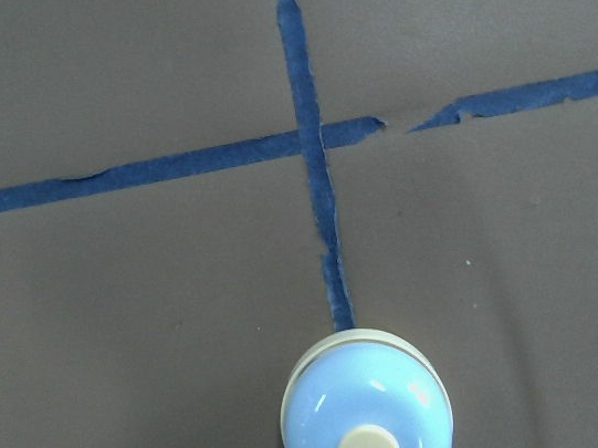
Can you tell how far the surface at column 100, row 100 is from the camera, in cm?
21.9 cm or so.
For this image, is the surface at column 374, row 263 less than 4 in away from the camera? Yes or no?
No
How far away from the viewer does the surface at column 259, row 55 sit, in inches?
8.3 in or so.
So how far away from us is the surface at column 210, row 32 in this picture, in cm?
Maybe 21.5 cm.
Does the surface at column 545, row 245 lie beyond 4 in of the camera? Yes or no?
Yes
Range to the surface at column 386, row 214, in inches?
It's 8.1 in away.
